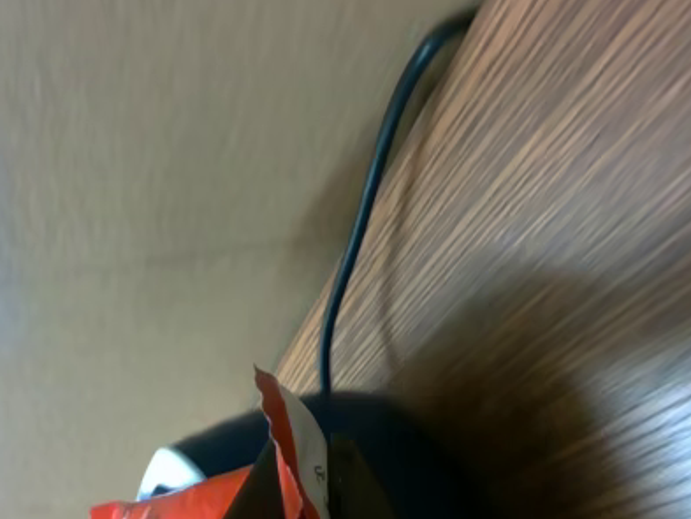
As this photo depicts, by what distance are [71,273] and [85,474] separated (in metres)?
0.203

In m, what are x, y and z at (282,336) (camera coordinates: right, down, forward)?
(-0.031, 0.038, 0.280)

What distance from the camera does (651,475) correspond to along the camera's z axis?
130 mm

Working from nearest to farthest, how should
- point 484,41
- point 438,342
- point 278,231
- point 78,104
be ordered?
1. point 78,104
2. point 484,41
3. point 438,342
4. point 278,231

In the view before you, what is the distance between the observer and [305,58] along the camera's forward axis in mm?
147

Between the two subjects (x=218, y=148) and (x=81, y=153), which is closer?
(x=81, y=153)

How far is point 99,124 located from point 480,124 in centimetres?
10.0

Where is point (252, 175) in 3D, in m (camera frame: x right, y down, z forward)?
(-0.029, -0.026, 0.175)

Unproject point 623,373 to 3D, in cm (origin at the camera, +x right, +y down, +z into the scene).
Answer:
(6.3, 2.6, 13.3)

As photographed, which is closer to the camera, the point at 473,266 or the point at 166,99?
the point at 166,99

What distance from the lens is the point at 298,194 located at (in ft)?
0.637

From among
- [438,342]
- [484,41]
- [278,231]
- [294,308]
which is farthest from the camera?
[294,308]

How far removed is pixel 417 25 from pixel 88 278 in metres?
0.128

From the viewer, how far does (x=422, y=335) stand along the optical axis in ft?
0.630

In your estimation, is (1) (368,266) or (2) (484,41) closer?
(2) (484,41)

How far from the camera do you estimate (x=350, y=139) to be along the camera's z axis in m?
0.184

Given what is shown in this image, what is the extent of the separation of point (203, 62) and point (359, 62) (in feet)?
0.148

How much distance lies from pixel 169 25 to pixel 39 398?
0.179m

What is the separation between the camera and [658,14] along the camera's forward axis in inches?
4.57

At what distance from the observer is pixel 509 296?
0.158 metres

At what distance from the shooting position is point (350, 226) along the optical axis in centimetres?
22.8

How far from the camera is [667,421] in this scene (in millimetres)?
126

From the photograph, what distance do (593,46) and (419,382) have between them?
0.116 metres
